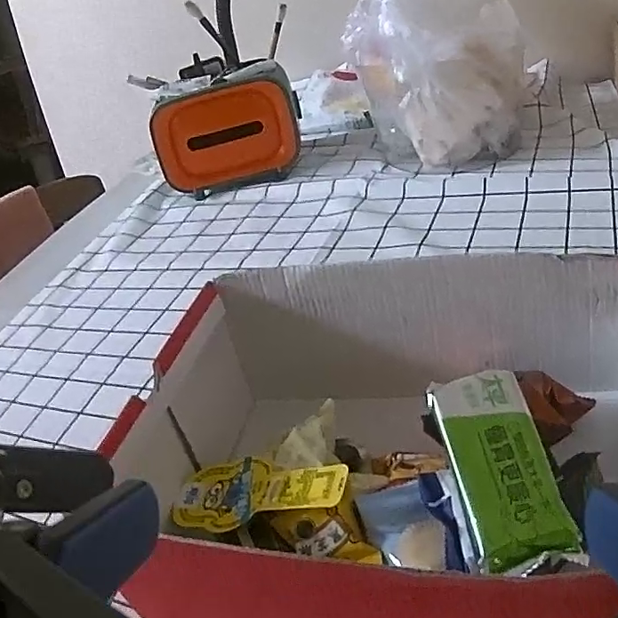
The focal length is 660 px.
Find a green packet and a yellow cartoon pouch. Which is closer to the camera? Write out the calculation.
Green packet: at (509, 475), depth ~ 29.8 cm
Yellow cartoon pouch: at (220, 492), depth ~ 36.6 cm
Compare the depths: 29.8 < 36.6
Answer: green packet
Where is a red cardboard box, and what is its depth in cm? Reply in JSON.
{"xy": [373, 596], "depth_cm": 25.4}
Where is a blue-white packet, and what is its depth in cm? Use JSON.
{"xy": [415, 528], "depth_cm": 31.8}
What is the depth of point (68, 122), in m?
1.382
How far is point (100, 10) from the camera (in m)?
1.191
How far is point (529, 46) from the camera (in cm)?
103.7
